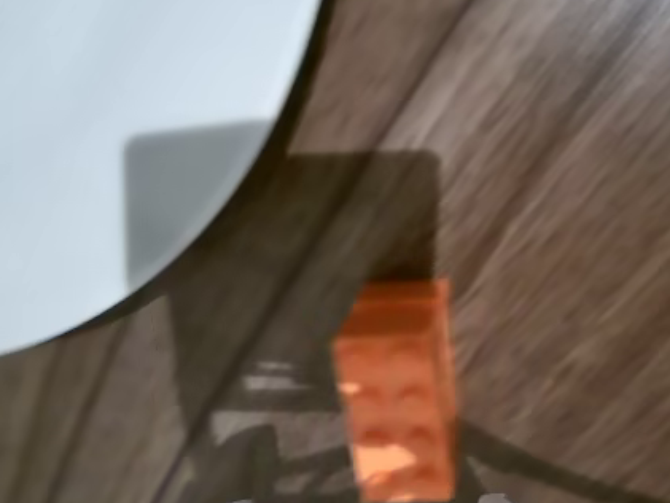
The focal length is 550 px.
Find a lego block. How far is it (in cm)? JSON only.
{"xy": [393, 357], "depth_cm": 9.7}
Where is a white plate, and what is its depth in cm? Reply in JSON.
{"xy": [128, 32], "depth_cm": 9.7}
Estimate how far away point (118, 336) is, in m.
0.134
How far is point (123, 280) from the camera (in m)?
0.100
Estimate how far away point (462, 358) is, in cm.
12.2
